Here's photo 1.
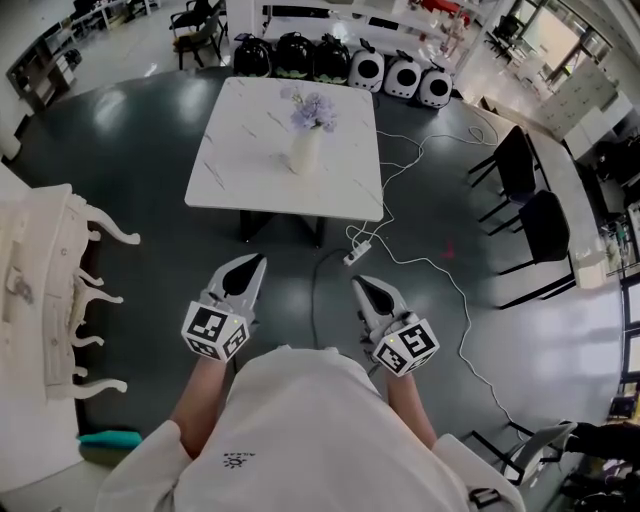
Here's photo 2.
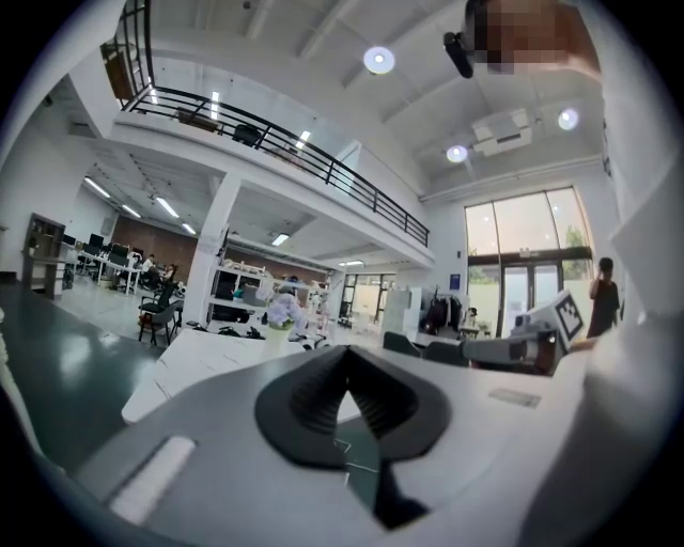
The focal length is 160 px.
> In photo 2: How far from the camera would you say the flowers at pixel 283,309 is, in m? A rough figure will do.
0.4
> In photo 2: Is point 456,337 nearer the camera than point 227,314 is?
No.
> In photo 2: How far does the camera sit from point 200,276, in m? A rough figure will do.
1.5
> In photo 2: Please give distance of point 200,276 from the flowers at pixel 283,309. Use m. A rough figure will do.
1.8
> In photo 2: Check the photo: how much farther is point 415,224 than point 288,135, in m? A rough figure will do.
2.5
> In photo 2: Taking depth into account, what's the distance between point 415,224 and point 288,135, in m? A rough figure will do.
4.2
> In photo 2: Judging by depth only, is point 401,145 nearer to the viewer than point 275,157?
No.
